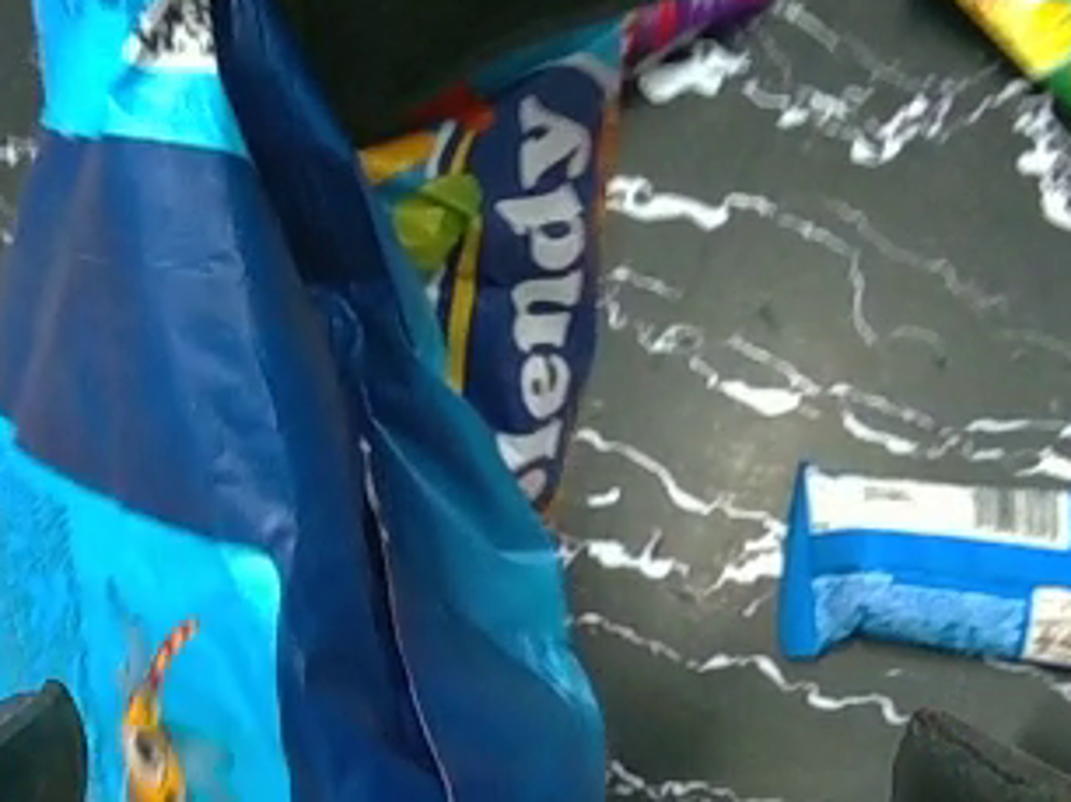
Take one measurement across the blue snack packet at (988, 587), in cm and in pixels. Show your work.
Physical span ≈ 5.4 cm
Edges: (984, 658), (996, 487)
Span in the image = sqrt((996 - 984)^2 + (658 - 487)^2) = 171 px
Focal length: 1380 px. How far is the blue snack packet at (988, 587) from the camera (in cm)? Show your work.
Depth = focal length * physical span / span in the image = 1380 * 5.4 / 171 = 43.6 cm
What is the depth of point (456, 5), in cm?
13.8
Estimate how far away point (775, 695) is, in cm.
45.1
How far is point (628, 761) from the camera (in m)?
0.455
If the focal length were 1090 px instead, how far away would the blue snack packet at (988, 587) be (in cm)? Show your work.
Depth = focal length * physical span / span in the image = 1090 * 5.4 / 171 = 34.4 cm
